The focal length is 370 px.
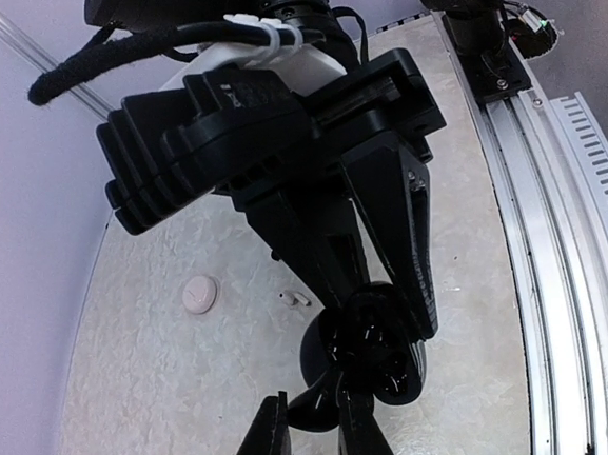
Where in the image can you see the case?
(369, 343)

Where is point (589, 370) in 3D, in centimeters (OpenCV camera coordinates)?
(21.0, 10.6, 20.3)

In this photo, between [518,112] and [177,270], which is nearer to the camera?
[518,112]

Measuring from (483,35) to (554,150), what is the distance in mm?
164

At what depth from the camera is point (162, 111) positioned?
6.7cm

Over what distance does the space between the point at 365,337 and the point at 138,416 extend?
43.4 cm

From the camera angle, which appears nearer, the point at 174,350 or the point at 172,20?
the point at 172,20

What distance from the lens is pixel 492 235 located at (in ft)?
0.978

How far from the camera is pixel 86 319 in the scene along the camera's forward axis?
1.968ft

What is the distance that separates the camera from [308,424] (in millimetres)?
97

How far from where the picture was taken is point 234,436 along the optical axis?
336 millimetres

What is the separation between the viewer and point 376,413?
0.280 metres

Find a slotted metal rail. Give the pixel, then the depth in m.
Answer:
(560, 237), 0.264 m

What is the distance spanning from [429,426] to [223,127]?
0.919 ft

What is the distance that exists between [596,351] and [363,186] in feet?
0.786

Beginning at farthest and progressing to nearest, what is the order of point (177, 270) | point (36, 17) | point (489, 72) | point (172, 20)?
point (36, 17) → point (177, 270) → point (489, 72) → point (172, 20)

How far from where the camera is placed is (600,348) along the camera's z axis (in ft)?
0.674

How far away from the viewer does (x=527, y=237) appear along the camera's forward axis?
27.9 cm

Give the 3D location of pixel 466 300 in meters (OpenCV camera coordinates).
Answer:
(0.135, 0.061, 0.287)
